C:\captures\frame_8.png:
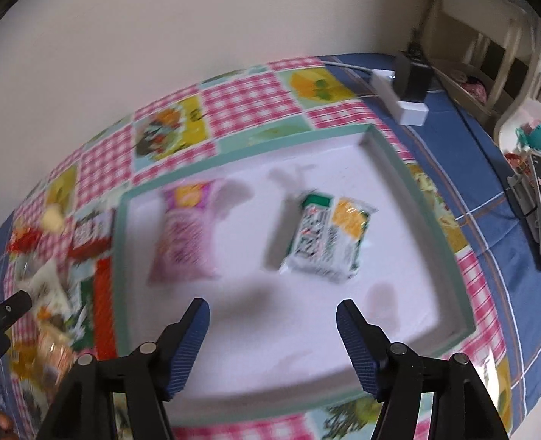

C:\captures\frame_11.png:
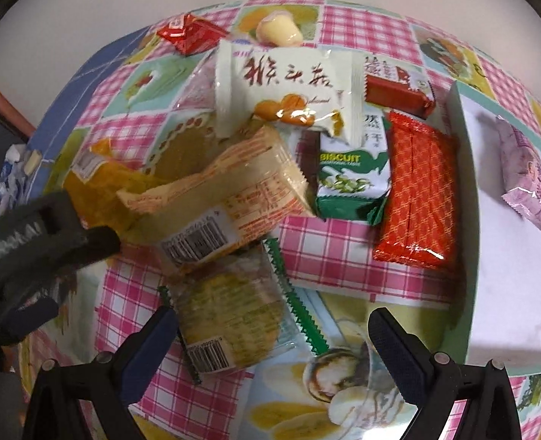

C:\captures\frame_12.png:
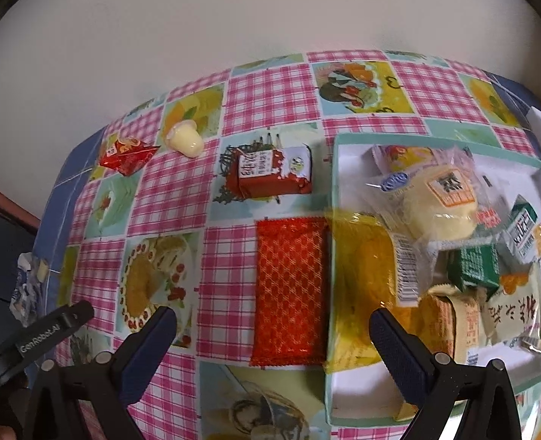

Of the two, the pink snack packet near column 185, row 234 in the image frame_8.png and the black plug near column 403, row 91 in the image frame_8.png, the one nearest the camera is the pink snack packet.
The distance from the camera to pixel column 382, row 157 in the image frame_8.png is 22.3 cm.
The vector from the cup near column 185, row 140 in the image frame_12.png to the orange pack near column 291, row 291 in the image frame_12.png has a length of 20.6 cm.
